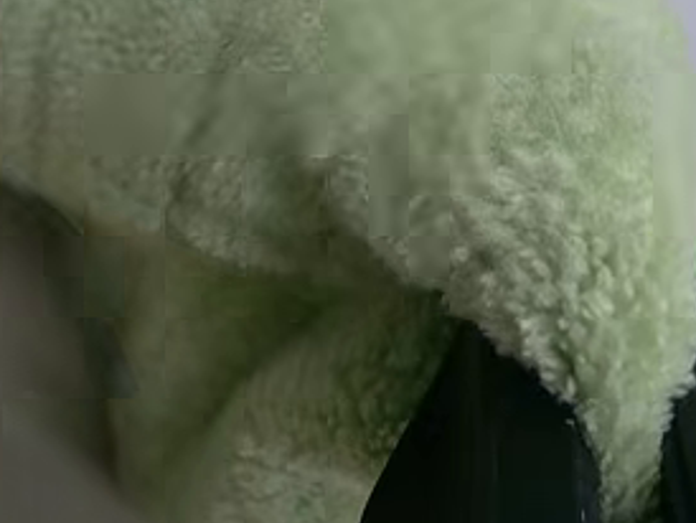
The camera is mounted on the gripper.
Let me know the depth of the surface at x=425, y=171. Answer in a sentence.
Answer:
Looking through the camera, the surface at x=425, y=171 is about 0.07 m away.
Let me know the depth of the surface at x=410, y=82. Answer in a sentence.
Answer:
Looking through the camera, the surface at x=410, y=82 is about 0.07 m away.
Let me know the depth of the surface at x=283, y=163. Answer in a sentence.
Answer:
Looking through the camera, the surface at x=283, y=163 is about 0.08 m away.
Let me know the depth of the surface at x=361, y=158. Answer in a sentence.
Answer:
Looking through the camera, the surface at x=361, y=158 is about 0.07 m away.
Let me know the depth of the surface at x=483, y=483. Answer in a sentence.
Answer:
Looking through the camera, the surface at x=483, y=483 is about 0.06 m away.
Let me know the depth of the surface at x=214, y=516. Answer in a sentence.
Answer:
Looking through the camera, the surface at x=214, y=516 is about 0.10 m away.
